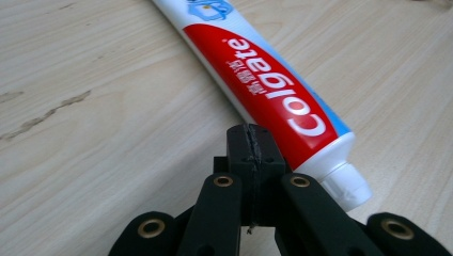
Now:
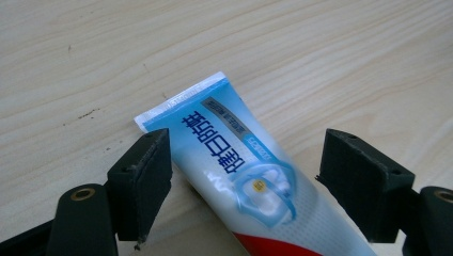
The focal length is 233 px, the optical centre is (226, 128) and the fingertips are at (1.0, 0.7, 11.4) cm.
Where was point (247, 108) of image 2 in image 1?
out of view
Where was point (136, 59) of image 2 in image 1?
out of view
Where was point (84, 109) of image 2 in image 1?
[63, 3]
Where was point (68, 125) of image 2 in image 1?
[51, 13]
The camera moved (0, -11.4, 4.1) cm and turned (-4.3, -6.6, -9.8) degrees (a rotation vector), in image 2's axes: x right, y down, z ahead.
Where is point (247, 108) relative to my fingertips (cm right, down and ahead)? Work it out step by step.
Same point in image 1: out of view, so can't triangulate
Depth by eye: about 13.1 cm
Right of the camera = (x - centre x) * depth / focal length = (247 - 226) * 13.1 / 233 = 1.2 cm
Down from the camera = (y - centre y) * depth / focal length = (108 - 128) * 13.1 / 233 = -1.1 cm
Offset = (right, down, depth) - fingertips = (1.2, -1.1, 13.1) - (1.0, 0.7, 11.4) = (0.2, -1.8, 1.7) cm
Is that point where the fingertips would close? no
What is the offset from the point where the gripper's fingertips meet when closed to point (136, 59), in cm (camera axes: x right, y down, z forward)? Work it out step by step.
Same point in image 1: out of view, so can't triangulate
Depth by eye: about 15.3 cm
Right of the camera = (x - centre x) * depth / focal length = (136 - 226) * 15.3 / 233 = -5.9 cm
Down from the camera = (y - centre y) * depth / focal length = (59 - 128) * 15.3 / 233 = -4.5 cm
Offset = (right, down, depth) - fingertips = (-5.9, -4.5, 15.3) - (1.0, 0.7, 11.4) = (-6.9, -5.2, 3.9) cm
Is that point where the fingertips would close? no
